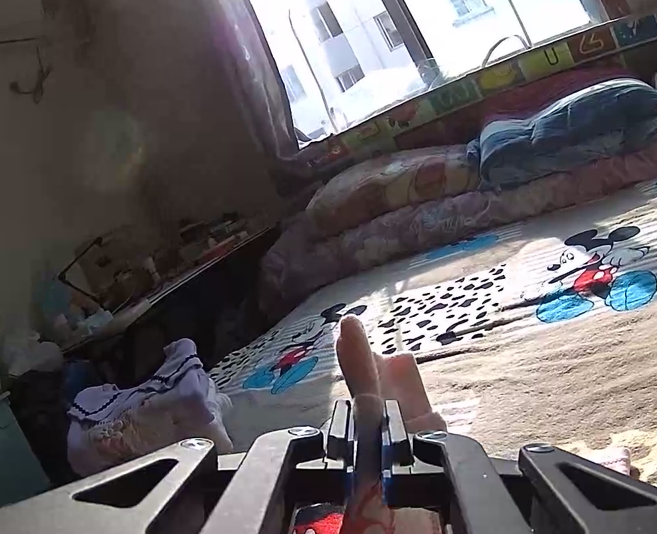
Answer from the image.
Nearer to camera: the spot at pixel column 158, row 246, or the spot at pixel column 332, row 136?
The spot at pixel column 332, row 136
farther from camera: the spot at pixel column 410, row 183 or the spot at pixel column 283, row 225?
The spot at pixel column 283, row 225
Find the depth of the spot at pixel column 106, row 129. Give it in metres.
2.23 m
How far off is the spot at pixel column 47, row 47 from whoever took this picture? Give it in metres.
2.03 m
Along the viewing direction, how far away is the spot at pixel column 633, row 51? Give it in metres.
1.26 m
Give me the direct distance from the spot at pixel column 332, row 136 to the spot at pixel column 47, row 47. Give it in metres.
1.59 m
